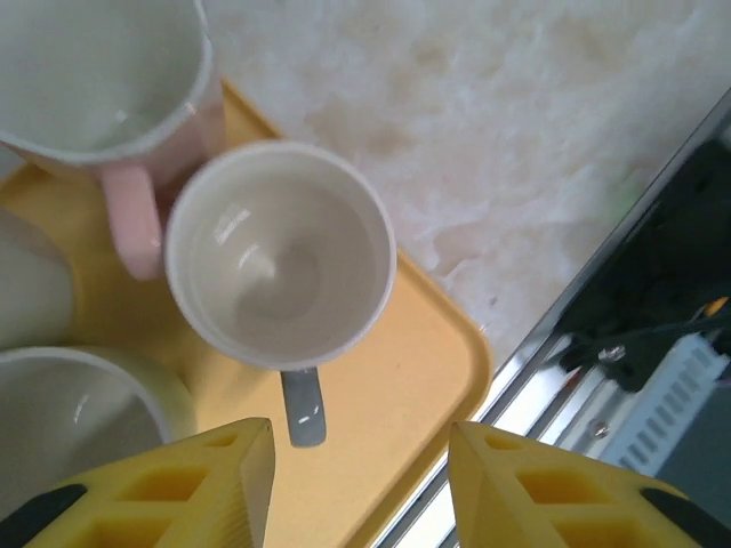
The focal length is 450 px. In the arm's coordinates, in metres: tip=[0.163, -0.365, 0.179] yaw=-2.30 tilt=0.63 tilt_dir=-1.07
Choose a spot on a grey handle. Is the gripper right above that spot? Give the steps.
Grey handle: pixel (304, 409)
Going straight down, the gripper lands at: (312, 396)
Error right in the picture ≈ -0.002 m
Error up in the picture ≈ -0.005 m
Picture right, in the arm's axes = (cos(yaw), sin(yaw)) = (cos(-2.30), sin(-2.30)) = (-0.666, -0.746)
Picture up, in the arm's axes = (-sin(yaw), cos(yaw)) = (0.746, -0.666)
Move = error right × picture right + error up × picture up = -0.002 × (-0.666, -0.746) + (-0.005) × (0.746, -0.666) = (-0.002, 0.005) m
New position = tip + move = (0.163, -0.365) + (-0.002, 0.005) = (0.161, -0.360) m
Length of the move = √((-0.002)² + 0.005²) = 0.005 m
Lined up (within 0.02 m)? 0.005 < 0.02, so yes
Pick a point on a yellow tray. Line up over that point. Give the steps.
Yellow tray: pixel (422, 377)
Going straight down, the gripper lands at: (312, 396)
Error right in the picture ≈ 0.076 m
Error up in the picture ≈ 0.000 m
Picture right, in the arm's axes = (cos(yaw), sin(yaw)) = (cos(-2.30), sin(-2.30)) = (-0.666, -0.746)
Picture up, in the arm's axes = (-sin(yaw), cos(yaw)) = (0.746, -0.666)
Move = error right × picture right + error up × picture up = 0.076 × (-0.666, -0.746) + 0.000 × (0.746, -0.666) = (-0.051, -0.057) m
New position = tip + move = (0.163, -0.365) + (-0.051, -0.057) = (0.112, -0.422) m
Length of the move = √((-0.051)² + (-0.057)²) = 0.076 m
Lined up before moving (within 0.02 m)? 0.076 ≥ 0.02, so no
